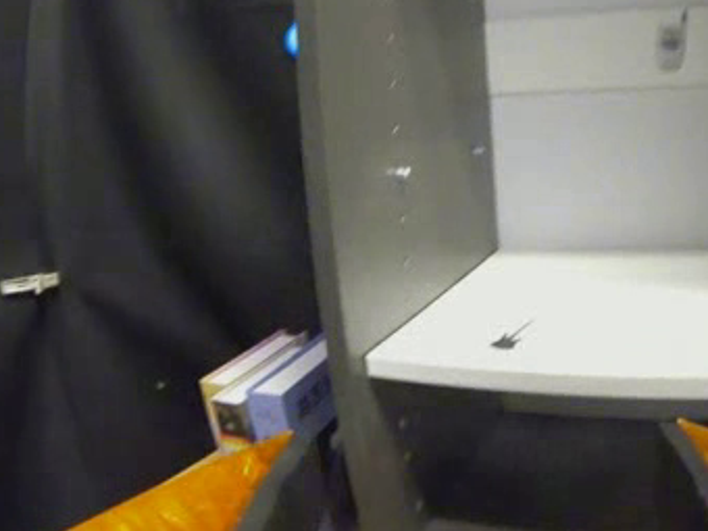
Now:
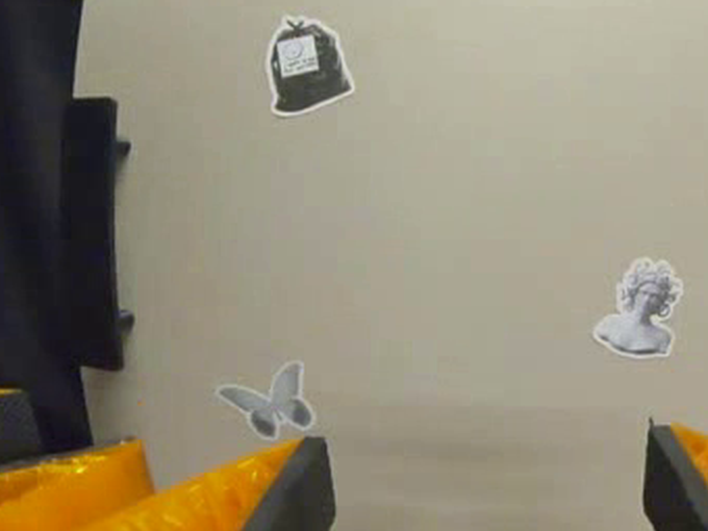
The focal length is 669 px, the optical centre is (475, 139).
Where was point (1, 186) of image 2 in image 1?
[103, 101]
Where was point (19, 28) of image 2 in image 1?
out of view
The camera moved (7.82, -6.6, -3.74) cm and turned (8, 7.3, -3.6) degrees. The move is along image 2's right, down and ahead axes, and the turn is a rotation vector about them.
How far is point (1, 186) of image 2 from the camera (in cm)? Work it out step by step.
In image 1: (103, 101)
Lens distortion: too large to triangulate
Estimated depth: about 86.0 cm
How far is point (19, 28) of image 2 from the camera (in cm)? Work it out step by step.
In image 1: out of view, so can't triangulate
Estimated depth: about 89.2 cm
